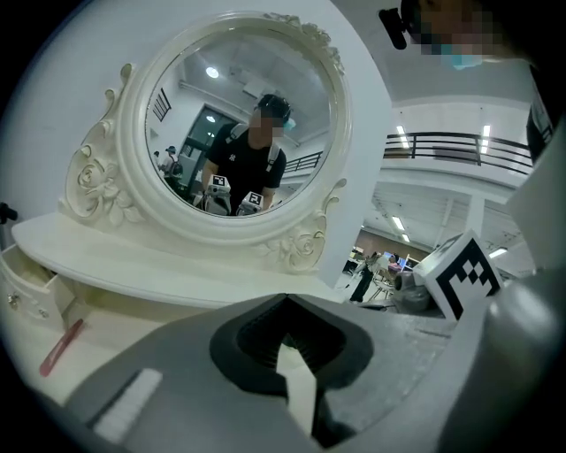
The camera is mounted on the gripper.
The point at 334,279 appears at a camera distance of 61.8 cm.
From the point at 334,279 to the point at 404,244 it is 490.7 cm.
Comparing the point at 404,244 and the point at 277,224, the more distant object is the point at 404,244.
